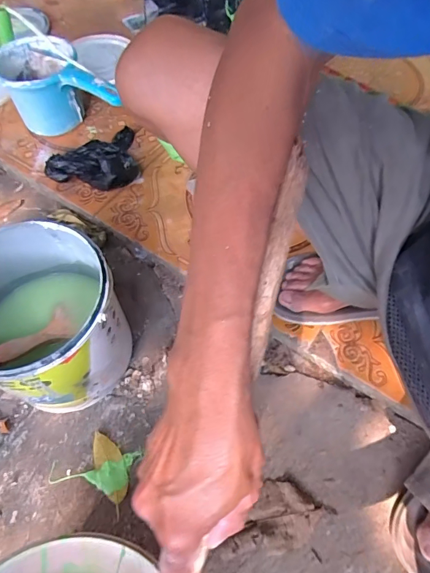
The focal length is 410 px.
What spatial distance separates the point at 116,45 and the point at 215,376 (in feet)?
3.086

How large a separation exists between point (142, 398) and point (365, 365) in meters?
0.303

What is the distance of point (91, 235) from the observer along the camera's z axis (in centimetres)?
66.1

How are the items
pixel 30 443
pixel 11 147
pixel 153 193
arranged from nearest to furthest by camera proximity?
pixel 30 443, pixel 153 193, pixel 11 147

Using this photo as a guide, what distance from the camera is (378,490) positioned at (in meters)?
0.497

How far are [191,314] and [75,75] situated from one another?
0.595 metres

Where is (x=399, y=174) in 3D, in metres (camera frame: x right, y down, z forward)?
(0.152, -0.093, 0.341)

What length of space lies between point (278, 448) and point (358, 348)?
6.78 inches

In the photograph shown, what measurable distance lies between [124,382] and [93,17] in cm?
95.3

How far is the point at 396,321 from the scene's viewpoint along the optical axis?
0.357 metres

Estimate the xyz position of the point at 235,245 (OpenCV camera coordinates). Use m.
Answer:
(0.011, -0.023, 0.227)

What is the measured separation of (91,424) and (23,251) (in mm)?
237

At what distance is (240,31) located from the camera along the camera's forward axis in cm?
25.1

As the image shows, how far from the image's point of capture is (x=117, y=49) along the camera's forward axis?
2.992 feet

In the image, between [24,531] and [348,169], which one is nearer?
[348,169]

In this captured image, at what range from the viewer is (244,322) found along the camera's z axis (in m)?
0.220

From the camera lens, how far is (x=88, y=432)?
0.526 metres

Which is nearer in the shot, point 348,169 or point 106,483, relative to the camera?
point 348,169

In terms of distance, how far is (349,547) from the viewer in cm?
46.9

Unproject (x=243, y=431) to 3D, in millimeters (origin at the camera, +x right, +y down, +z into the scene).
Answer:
(15, 76, 217)

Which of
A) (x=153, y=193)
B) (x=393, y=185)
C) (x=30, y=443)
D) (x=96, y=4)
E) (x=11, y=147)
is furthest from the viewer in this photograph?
(x=96, y=4)

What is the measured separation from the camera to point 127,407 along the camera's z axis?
54.1 centimetres

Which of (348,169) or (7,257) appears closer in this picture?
(348,169)
